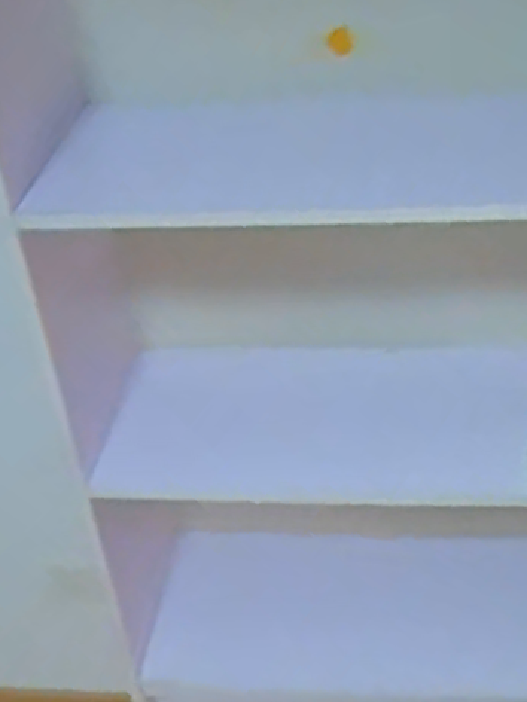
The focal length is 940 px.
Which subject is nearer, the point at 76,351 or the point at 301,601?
the point at 76,351

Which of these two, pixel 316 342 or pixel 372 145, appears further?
pixel 316 342

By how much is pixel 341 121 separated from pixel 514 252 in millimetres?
300

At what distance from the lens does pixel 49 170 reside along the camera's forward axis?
85.7 centimetres

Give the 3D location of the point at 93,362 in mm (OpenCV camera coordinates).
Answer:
(-199, 11, 1115)

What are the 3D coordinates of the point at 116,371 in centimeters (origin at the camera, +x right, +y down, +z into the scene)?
(-17.3, 2.2, 112.4)

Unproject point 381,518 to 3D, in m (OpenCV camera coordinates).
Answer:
(0.157, 0.219, 1.273)

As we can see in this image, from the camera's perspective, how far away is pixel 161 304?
3.632 ft

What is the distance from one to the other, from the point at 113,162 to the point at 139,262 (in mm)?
181

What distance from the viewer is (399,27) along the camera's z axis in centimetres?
89.5

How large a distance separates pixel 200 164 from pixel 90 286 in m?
0.216

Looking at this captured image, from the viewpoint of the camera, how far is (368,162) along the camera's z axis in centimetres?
96.3

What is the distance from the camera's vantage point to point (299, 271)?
113.1 centimetres

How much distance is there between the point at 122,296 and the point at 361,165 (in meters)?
0.316

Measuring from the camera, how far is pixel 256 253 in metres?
1.107

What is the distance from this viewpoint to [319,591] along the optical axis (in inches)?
51.64

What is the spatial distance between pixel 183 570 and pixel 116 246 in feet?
1.535

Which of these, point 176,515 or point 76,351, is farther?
point 176,515

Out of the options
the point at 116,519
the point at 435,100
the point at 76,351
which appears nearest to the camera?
the point at 435,100

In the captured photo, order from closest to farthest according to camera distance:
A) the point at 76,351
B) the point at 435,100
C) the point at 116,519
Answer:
1. the point at 435,100
2. the point at 76,351
3. the point at 116,519

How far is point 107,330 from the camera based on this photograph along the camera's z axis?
1102 mm

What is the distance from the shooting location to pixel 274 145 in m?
0.939

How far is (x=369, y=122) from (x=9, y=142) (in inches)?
14.04
